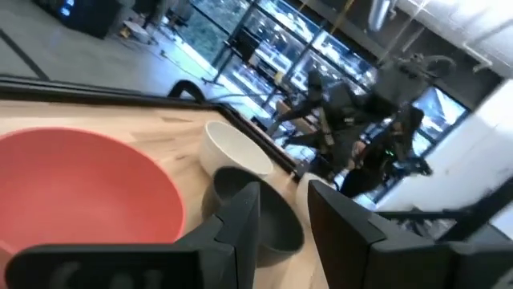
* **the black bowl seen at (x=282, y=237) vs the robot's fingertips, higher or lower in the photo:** lower
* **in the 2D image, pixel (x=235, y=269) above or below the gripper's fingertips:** below
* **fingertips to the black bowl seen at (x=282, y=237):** 27.5 cm
